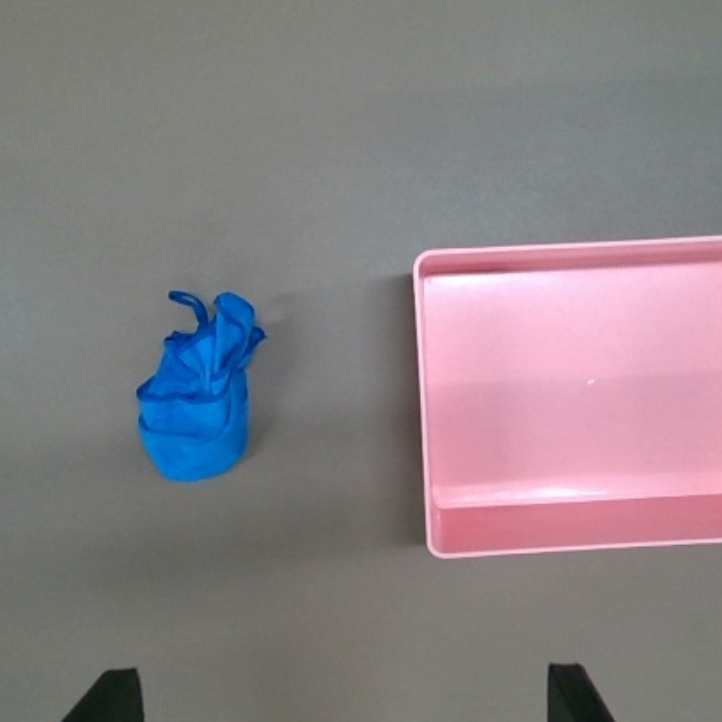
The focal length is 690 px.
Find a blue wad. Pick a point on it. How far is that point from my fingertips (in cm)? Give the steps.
Where the fingertips would meet: pixel (345, 678), depth ~ 16.4 cm
Blue wad: pixel (196, 400), depth ~ 56.9 cm
Forward = object depth - fingertip depth = 56.9 - 16.4 = 40.5 cm
Right of the fingertips ~ -15.1 cm
Down from the fingertips ~ -8.3 cm
Total distance = sqrt(forward**2 + right**2 + down**2) = sqrt(40.5**2 + (-15.1)**2 + (-8.3)**2) = 44.0 cm
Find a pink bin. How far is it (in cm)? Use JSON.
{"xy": [628, 394], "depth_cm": 61.8}
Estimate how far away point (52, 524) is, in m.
0.648
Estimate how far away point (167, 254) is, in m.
0.602
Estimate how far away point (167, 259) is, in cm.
60.3
